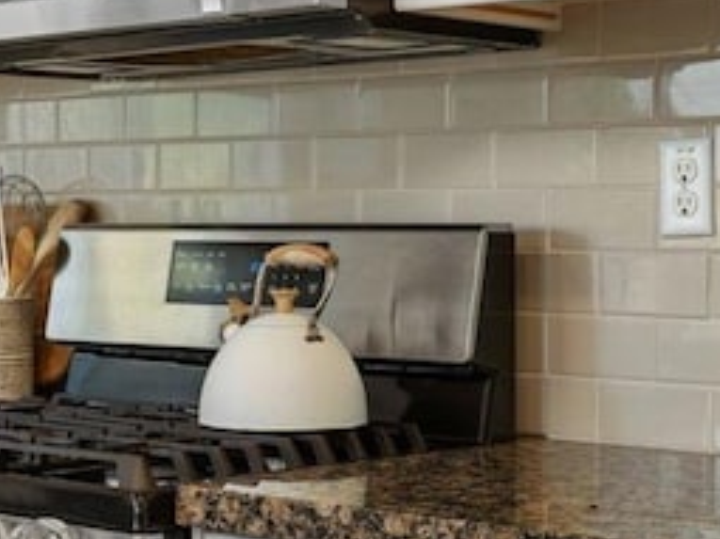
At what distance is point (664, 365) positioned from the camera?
7.35 feet

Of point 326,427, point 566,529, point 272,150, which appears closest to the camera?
point 566,529

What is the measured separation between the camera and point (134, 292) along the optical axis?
262 centimetres

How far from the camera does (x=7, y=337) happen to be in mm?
2659

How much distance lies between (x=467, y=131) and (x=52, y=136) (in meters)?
0.78

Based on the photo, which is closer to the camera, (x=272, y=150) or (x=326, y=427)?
(x=326, y=427)

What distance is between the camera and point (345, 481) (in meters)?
1.92

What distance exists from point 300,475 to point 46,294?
3.09ft

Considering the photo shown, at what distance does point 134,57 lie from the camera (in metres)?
2.53

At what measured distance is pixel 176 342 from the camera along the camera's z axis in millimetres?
2543

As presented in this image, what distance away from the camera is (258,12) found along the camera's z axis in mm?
2087

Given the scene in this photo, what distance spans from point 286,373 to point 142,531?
34 cm

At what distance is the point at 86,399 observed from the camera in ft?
8.65

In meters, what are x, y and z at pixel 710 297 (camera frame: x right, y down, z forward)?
(0.40, 0.03, 2.20)

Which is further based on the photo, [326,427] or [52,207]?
[52,207]

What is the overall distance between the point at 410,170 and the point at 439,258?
20 cm

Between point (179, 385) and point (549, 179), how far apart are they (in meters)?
0.58

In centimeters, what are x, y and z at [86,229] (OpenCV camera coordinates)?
(-39, -6, 270)

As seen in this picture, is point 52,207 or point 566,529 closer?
point 566,529

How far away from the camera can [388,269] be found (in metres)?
2.34

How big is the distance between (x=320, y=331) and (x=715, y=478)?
0.48 m

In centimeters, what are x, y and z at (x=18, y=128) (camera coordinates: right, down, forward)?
(-53, -22, 296)

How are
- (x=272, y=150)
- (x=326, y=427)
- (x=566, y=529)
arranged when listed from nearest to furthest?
(x=566, y=529) → (x=326, y=427) → (x=272, y=150)
